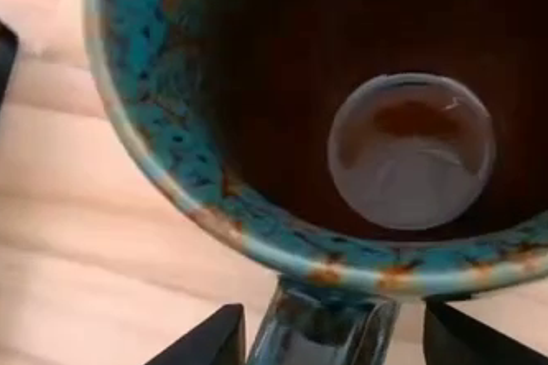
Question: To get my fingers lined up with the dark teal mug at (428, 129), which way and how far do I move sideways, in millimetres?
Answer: 28 millimetres right.

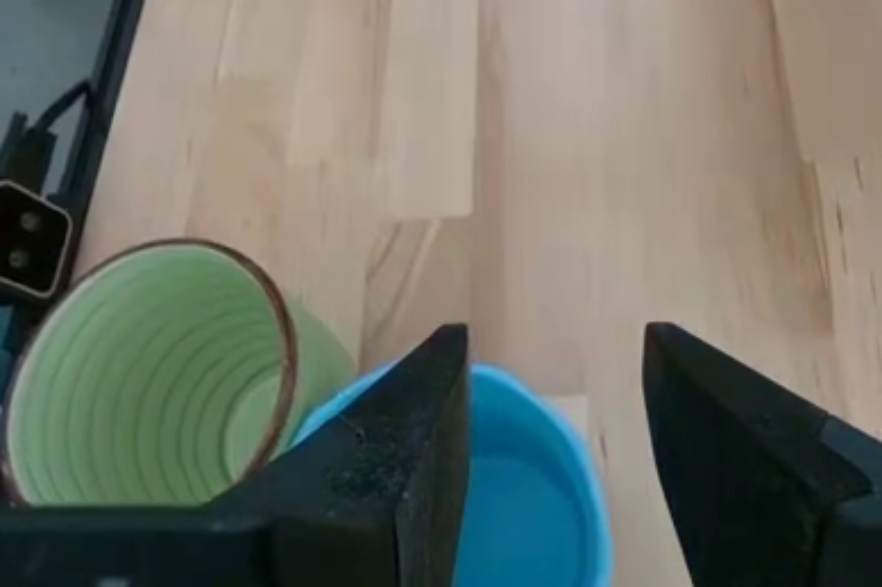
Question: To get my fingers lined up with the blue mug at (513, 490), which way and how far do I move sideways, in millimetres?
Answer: 5 millimetres left.

